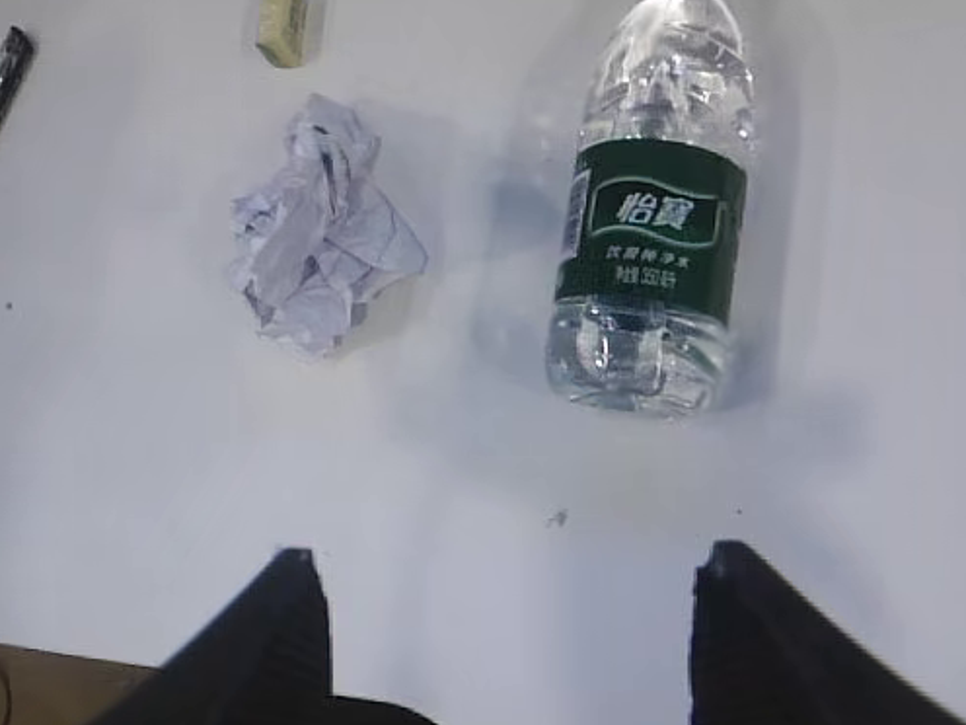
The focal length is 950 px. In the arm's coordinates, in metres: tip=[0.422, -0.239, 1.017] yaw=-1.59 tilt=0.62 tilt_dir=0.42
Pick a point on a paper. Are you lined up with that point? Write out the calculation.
Paper: pixel (324, 238)
Spot straight below the gripper: (677, 524)
Error right in the image ≈ -0.124 m
Error up in the image ≈ 0.106 m
Image right, in the arm's axes = (cos(yaw), sin(yaw)) = (cos(-1.59), sin(-1.59)) = (-0.019, -1.000)
Image up, in the arm's axes = (-sin(yaw), cos(yaw)) = (1.000, -0.019)
Move = error right × image right + error up × image up = -0.124 × (-0.019, -1.000) + 0.106 × (1.000, -0.019) = (0.108, 0.122) m
New position = tip + move = (0.422, -0.239) + (0.108, 0.122) = (0.530, -0.117) m
Length of the move = √(0.108² + 0.122²) = 0.163 m
Lined up (within 0.02 m)? 0.163 ≥ 0.02, so no
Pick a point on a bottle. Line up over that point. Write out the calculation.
Bottle: pixel (639, 342)
Spot straight below the gripper: (677, 524)
Error right in the image ≈ -0.005 m
Error up in the image ≈ 0.058 m
Image right, in the arm's axes = (cos(yaw), sin(yaw)) = (cos(-1.59), sin(-1.59)) = (-0.019, -1.000)
Image up, in the arm's axes = (-sin(yaw), cos(yaw)) = (1.000, -0.019)
Move = error right × image right + error up × image up = -0.005 × (-0.019, -1.000) + 0.058 × (1.000, -0.019) = (0.058, 0.004) m
New position = tip + move = (0.422, -0.239) + (0.058, 0.004) = (0.480, -0.235) m
Length of the move = √(0.058² + 0.004²) = 0.058 m
Lined up before the move (within 0.02 m)? 0.058 ≥ 0.02, so no
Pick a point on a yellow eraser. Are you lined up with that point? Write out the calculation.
Yellow eraser: pixel (281, 14)
Spot straight below the gripper: (677, 524)
Error right in the image ≈ -0.159 m
Error up in the image ≈ 0.213 m
Image right, in the arm's axes = (cos(yaw), sin(yaw)) = (cos(-1.59), sin(-1.59)) = (-0.019, -1.000)
Image up, in the arm's axes = (-sin(yaw), cos(yaw)) = (1.000, -0.019)
Move = error right × image right + error up × image up = -0.159 × (-0.019, -1.000) + 0.213 × (1.000, -0.019) = (0.216, 0.155) m
New position = tip + move = (0.422, -0.239) + (0.216, 0.155) = (0.638, -0.084) m
Length of the move = √(0.216² + 0.155²) = 0.266 m
Lined up (within 0.02 m)? 0.266 ≥ 0.02, so no
